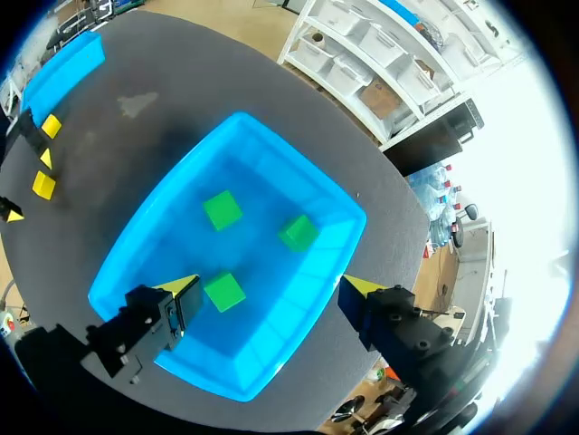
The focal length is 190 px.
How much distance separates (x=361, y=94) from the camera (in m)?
1.213

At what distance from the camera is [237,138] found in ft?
0.597

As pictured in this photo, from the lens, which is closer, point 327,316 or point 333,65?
point 327,316

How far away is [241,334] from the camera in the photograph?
0.179m

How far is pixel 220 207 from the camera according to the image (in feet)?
0.569

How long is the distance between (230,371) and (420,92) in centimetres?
150.9

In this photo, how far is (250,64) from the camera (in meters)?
0.268

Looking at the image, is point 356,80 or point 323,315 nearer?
point 323,315

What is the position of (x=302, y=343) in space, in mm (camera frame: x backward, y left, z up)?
(-203, -31, -170)

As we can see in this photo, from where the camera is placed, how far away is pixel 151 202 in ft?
0.396

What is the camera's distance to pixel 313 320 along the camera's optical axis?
0.461ft

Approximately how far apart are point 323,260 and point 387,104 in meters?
1.521

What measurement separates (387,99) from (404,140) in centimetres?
35.9

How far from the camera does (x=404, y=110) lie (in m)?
1.146

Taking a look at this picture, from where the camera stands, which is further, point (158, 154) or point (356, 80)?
point (356, 80)

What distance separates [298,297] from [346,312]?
8.7 cm

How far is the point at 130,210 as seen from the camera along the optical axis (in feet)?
0.569

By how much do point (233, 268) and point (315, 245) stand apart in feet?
0.315

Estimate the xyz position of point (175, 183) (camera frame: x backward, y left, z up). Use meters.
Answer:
(-0.138, 0.083, 0.023)

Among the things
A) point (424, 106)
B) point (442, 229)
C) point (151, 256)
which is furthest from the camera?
point (442, 229)

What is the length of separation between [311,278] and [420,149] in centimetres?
155.5

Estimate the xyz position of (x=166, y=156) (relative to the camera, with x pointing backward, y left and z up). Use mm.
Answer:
(-198, 138, 68)

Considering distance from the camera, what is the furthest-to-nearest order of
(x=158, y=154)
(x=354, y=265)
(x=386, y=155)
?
(x=386, y=155), (x=354, y=265), (x=158, y=154)
